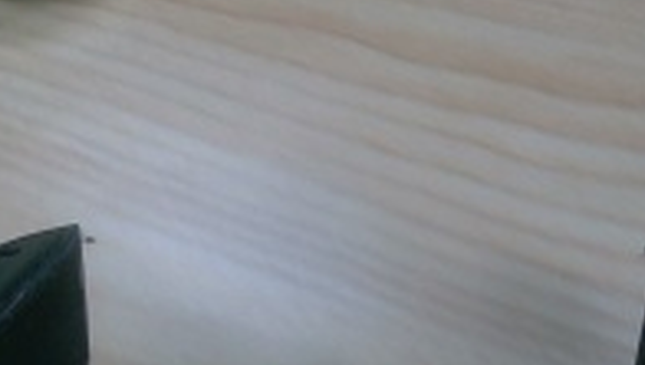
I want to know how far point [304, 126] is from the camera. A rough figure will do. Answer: Roughly 169 mm
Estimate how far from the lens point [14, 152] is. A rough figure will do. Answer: Roughly 171 mm
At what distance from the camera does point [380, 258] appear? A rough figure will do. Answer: Roughly 148 mm
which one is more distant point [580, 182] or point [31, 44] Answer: Point [31, 44]
